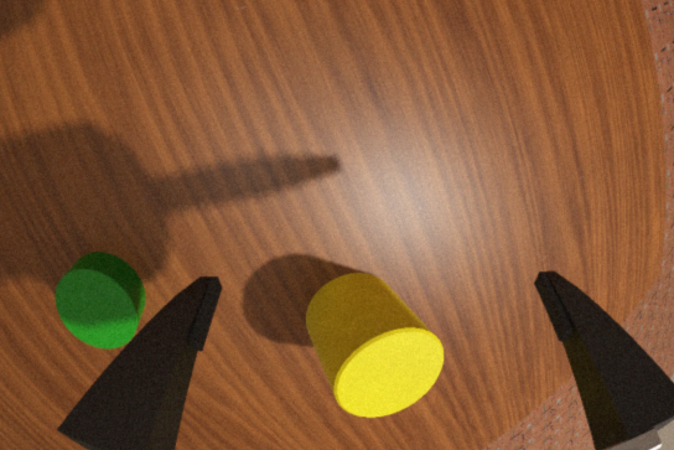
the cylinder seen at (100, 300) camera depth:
124 millimeters
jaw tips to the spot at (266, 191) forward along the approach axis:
61 millimeters
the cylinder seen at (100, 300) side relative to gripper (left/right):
left
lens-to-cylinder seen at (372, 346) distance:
128 millimeters
